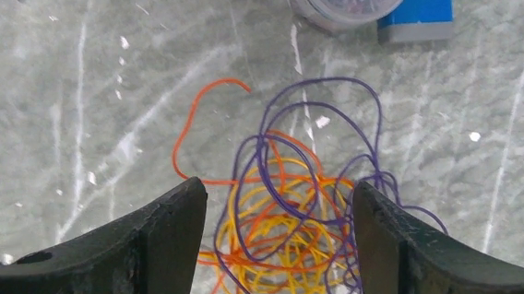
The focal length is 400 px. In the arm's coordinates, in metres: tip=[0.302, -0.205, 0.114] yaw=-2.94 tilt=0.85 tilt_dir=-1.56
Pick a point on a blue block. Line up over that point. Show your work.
Blue block: pixel (418, 21)
Where the gripper would land: (254, 160)
Gap right in the image: about 0.099 m
Gap up in the image: about 0.084 m
Image right, in the arm's axes = (cos(yaw), sin(yaw)) = (cos(-2.94), sin(-2.94)) = (-0.980, -0.200)
Image up, in the arm's axes = (-sin(yaw), cos(yaw)) = (0.200, -0.980)
Move = gap right * image right + gap up * image up = 0.099 * (-0.980, -0.200) + 0.084 * (0.200, -0.980) = (-0.080, -0.102) m
New position = tip + move = (0.302, -0.205) + (-0.080, -0.102) = (0.222, -0.307) m
Distance to move = sqrt((-0.080)^2 + (-0.102)^2) = 0.130 m
Lined up already (within 0.02 m)? 0.130 >= 0.02, so no
